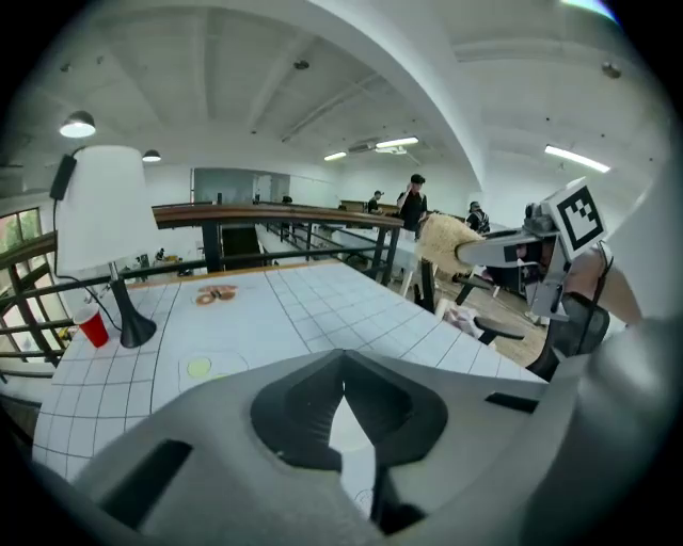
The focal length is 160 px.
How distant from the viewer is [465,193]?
319.3 centimetres

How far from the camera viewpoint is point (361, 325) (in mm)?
385

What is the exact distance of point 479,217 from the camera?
7.332 feet

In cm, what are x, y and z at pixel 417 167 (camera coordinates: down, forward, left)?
(-294.2, 385.7, -215.3)

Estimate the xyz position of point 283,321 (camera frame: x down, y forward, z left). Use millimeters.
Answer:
(114, 355, 134)

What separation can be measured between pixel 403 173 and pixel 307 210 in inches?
187.17

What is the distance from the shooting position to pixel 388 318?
0.428 metres

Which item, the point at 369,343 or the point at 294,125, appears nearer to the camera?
the point at 369,343

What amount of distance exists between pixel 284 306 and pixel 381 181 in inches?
211.72

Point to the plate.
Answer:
(346, 427)

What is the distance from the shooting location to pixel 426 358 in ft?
0.987

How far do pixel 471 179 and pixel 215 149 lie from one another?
20.572ft

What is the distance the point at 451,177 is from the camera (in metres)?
3.334

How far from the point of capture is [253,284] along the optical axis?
1.577 ft

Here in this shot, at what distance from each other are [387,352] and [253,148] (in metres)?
5.778

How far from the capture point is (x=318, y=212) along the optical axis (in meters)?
0.766

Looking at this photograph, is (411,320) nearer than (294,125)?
Yes

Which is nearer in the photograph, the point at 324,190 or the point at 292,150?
the point at 292,150
